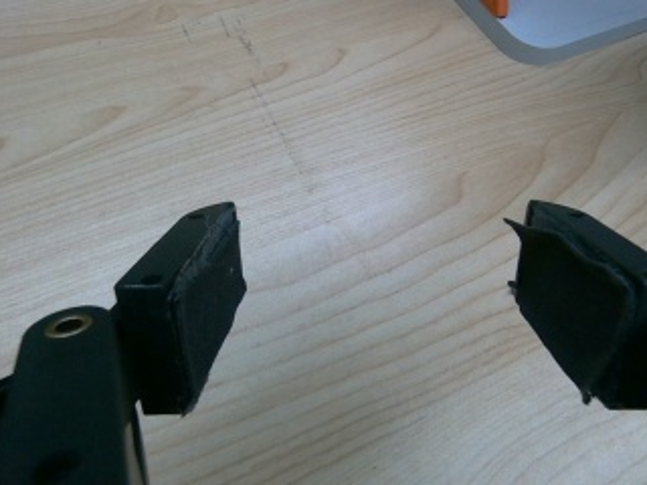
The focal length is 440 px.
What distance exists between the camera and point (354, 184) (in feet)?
0.657

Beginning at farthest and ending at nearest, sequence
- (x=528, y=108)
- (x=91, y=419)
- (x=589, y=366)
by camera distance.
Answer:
(x=528, y=108), (x=589, y=366), (x=91, y=419)

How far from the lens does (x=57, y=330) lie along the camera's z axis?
0.074 metres

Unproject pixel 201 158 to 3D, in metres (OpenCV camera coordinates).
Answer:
(-0.055, -0.038, 0.201)

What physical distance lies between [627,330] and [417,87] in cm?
18.8

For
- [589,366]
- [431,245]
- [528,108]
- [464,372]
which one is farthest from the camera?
[528,108]

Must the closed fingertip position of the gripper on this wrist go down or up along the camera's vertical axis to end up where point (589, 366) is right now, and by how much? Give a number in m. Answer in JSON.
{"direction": "down", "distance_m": 0.028}

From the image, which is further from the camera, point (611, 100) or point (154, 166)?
point (611, 100)

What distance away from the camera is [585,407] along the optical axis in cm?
16.0

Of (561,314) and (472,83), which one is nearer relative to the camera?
(561,314)

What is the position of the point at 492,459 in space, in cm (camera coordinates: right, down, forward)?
(6.0, 7.7, 15.1)

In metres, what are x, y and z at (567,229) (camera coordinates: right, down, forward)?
(0.050, -0.003, 0.086)

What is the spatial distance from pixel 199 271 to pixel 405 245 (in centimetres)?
12.0

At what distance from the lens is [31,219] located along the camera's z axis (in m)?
0.183

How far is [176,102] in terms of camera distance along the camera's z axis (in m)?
0.216

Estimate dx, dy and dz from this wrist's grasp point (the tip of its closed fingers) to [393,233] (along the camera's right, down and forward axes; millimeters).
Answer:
(19, 1, 83)

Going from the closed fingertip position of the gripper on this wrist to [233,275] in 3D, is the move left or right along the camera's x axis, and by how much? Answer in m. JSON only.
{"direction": "left", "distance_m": 0.032}

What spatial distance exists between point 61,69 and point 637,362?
0.840ft

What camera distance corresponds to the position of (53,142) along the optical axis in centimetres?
20.1

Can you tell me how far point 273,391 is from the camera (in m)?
0.158

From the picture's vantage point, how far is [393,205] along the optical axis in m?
0.197

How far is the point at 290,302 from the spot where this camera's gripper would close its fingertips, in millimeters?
76

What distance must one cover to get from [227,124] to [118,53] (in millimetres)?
72

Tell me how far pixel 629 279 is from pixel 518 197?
143 mm

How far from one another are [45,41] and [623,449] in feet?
1.035

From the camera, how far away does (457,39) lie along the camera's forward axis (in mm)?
250

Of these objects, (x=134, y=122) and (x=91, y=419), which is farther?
(x=134, y=122)
